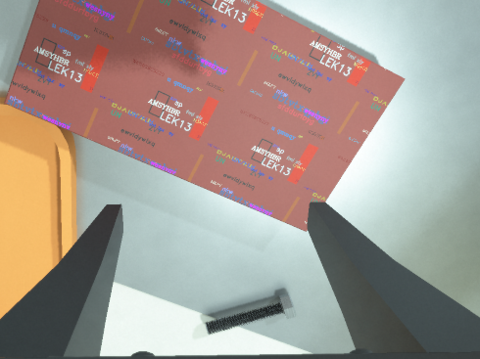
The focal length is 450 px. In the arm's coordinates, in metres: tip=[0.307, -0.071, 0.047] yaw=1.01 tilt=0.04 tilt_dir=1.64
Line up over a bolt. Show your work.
Bolt: at (253, 315)
Spot straight below the gripper: (197, 125)
Offset right in the picture ≈ 0.042 m
Offset up in the picture ≈ -0.151 m
Picture right, in the arm's axes = (cos(yaw), sin(yaw)) = (cos(1.01), sin(1.01)) = (0.532, 0.847)
Picture up, in the arm's axes = (-sin(yaw), cos(yaw)) = (-0.847, 0.532)
Move = offset right * picture right + offset up * picture up = 0.042 * (0.532, 0.847) + (-0.151) * (-0.847, 0.532) = (0.150, -0.045) m
New position = tip + move = (0.307, -0.071) + (0.150, -0.045) = (0.457, -0.116) m
Distance to move = sqrt(0.150^2 + (-0.045)^2) = 0.157 m
Lined up already (within 0.02 m)? 0.157 >= 0.02, so no
